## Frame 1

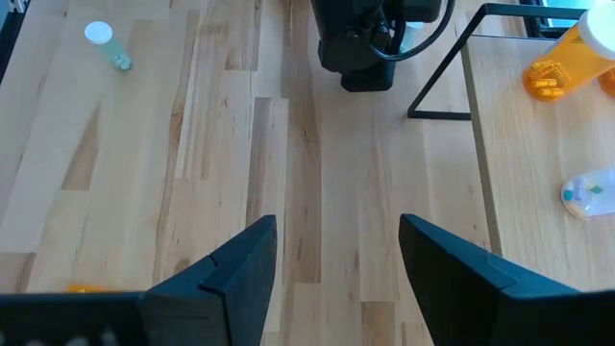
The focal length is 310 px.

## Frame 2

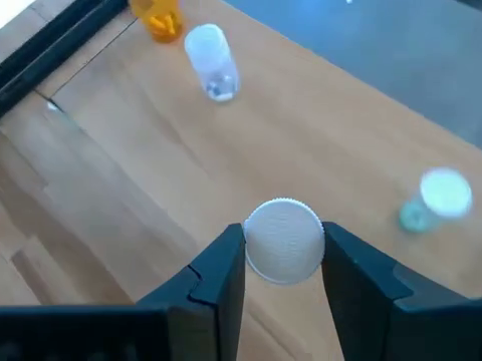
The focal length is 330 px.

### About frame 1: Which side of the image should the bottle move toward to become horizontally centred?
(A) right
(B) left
(B)

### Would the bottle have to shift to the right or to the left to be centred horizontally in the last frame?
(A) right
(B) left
(A)

